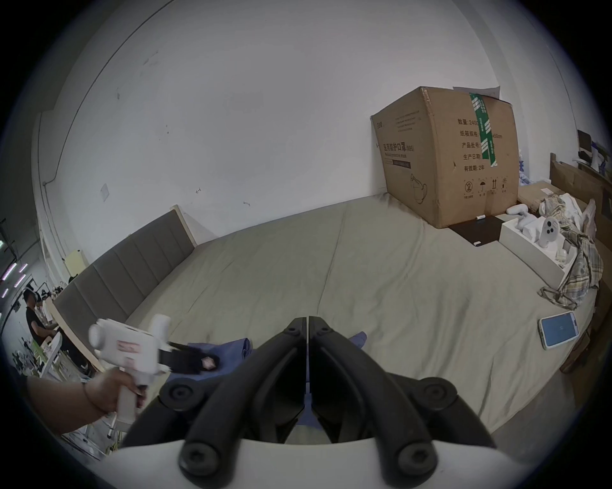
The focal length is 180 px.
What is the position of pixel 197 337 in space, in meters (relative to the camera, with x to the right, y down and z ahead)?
(-0.312, 0.267, 0.414)

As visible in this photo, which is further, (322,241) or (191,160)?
(191,160)

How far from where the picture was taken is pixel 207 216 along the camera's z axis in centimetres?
123.6

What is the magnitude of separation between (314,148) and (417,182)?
64.1cm

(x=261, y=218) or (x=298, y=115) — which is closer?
(x=298, y=115)

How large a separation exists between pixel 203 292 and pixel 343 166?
3.326 ft

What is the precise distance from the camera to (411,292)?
36.3 centimetres

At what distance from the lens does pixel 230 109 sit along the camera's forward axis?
34.58 inches

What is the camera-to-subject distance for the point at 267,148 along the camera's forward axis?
1.004m

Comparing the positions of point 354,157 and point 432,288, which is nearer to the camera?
point 432,288

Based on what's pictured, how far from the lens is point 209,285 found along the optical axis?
0.665 metres

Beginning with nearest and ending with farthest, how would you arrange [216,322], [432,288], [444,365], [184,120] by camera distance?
1. [444,365]
2. [432,288]
3. [216,322]
4. [184,120]

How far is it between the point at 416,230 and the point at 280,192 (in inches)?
33.33

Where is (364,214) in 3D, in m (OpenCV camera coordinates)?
(0.286, -0.149, 0.839)

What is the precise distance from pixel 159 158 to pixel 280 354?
1.648 m

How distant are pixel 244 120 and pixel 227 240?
0.787 metres

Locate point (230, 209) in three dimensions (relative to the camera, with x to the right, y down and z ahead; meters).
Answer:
(-0.533, -0.248, 1.205)

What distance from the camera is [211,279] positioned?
0.708 meters

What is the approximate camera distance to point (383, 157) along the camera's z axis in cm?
95.3

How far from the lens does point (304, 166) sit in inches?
41.40

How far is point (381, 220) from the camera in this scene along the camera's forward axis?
0.727 m

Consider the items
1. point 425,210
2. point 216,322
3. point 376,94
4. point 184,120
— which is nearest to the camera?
point 216,322

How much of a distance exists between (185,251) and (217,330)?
1.037 metres
